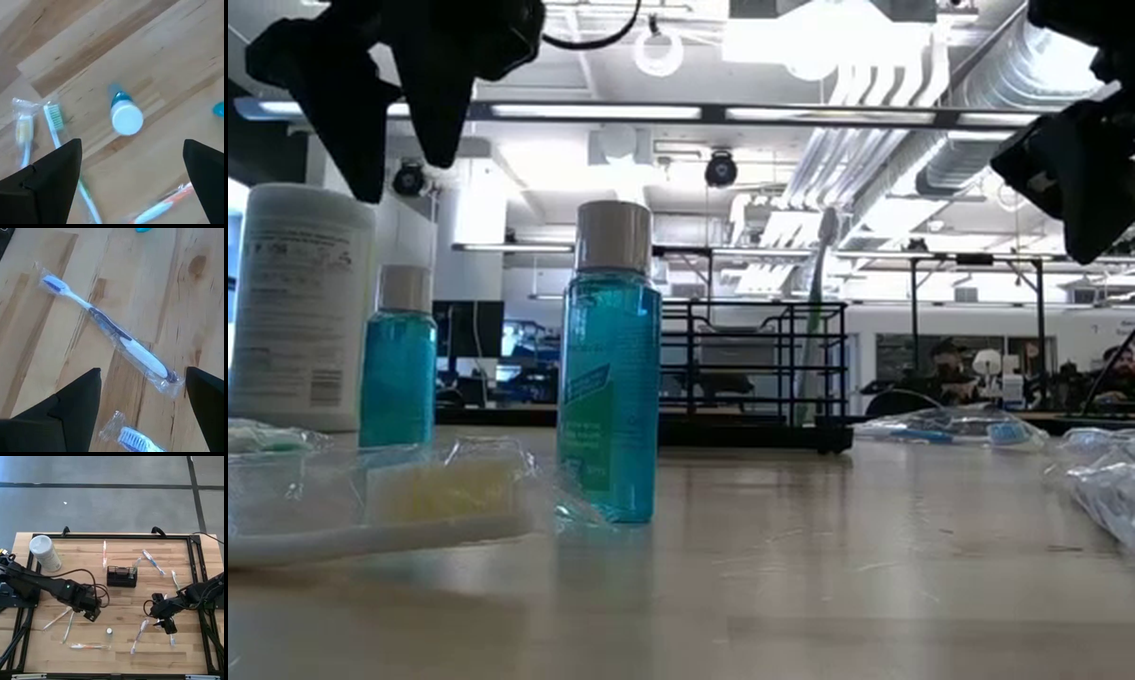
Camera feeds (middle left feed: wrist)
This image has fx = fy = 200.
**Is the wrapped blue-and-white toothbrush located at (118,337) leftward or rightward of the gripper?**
left

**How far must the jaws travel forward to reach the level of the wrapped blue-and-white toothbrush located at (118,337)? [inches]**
4.2

